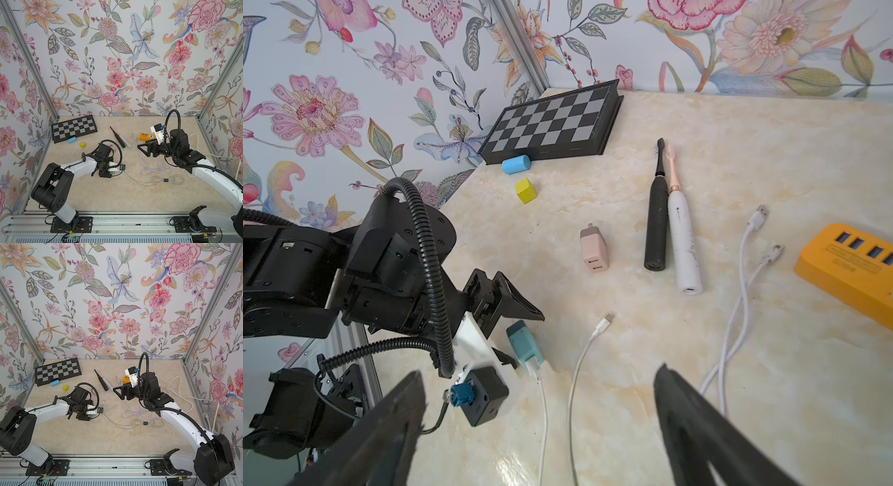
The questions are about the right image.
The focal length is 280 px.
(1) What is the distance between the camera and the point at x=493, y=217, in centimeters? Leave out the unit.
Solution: 55.5
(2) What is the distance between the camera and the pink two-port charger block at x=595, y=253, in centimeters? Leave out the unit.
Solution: 36.3
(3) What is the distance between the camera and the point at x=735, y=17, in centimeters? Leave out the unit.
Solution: 40.5
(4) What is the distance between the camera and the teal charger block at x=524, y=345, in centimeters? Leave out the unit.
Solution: 33.3
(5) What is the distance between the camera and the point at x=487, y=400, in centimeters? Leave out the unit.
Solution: 21.9
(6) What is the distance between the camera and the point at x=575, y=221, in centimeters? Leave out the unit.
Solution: 45.9
